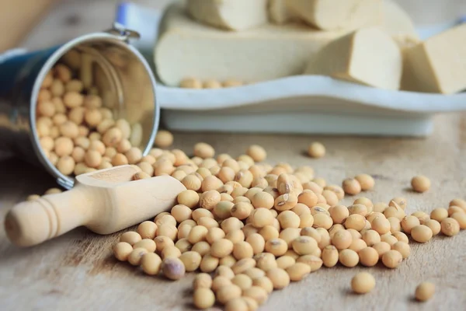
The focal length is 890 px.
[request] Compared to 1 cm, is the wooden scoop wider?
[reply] Yes.
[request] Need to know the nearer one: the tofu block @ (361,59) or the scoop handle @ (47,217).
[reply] The nearer one is the scoop handle.
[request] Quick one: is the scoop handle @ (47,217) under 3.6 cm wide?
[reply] Yes.
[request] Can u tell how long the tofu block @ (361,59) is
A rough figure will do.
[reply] I'd put the tofu block @ (361,59) at 4 cm.
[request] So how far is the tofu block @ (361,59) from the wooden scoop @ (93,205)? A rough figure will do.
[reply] Best guess: 16 cm.
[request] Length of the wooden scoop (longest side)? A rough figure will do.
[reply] I'd put the wooden scoop at 7 cm.
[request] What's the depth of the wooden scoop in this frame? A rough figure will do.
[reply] Around 35 cm.
